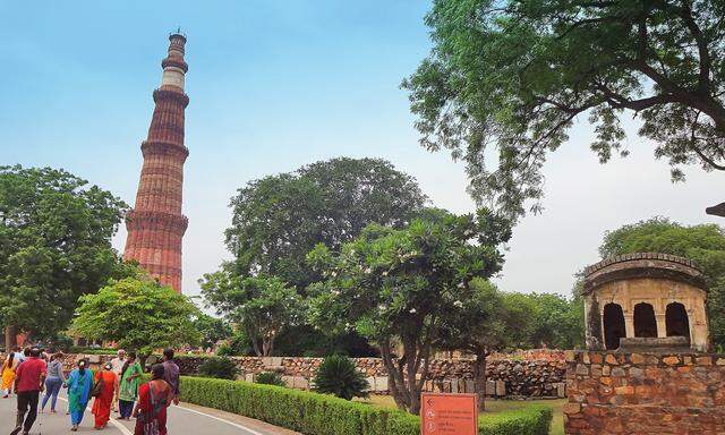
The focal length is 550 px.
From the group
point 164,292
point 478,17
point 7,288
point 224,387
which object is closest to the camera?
point 478,17

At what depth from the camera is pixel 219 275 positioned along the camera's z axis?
3169cm

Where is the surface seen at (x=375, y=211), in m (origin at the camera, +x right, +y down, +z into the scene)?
(0.97, -0.47, 41.25)

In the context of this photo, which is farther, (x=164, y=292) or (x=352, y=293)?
(x=164, y=292)

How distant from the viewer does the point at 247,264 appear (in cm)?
3797

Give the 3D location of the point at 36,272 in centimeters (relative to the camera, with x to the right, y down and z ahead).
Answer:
(-1693, 286, 2867)

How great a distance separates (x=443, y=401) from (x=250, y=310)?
23.8 meters

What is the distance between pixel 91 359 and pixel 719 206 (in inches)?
1096

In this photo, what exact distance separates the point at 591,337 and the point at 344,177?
31.7 meters

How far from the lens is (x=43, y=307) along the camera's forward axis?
94.0ft

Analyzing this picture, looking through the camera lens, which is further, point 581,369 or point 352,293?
point 352,293

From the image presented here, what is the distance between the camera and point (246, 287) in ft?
105

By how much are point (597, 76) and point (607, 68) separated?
693mm

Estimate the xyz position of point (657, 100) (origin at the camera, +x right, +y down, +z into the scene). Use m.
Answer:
(6.01, -2.39, 11.23)

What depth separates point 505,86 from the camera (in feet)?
36.1

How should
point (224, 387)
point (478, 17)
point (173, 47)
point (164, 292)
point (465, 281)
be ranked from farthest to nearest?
point (173, 47) → point (164, 292) → point (224, 387) → point (465, 281) → point (478, 17)

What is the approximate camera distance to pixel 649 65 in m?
12.2

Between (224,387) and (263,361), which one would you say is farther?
(263,361)

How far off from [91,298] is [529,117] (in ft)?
61.8

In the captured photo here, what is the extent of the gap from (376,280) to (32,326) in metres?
25.3

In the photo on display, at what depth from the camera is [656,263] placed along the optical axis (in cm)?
1184

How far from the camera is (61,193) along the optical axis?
110 ft

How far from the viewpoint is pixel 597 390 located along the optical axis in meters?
10.8
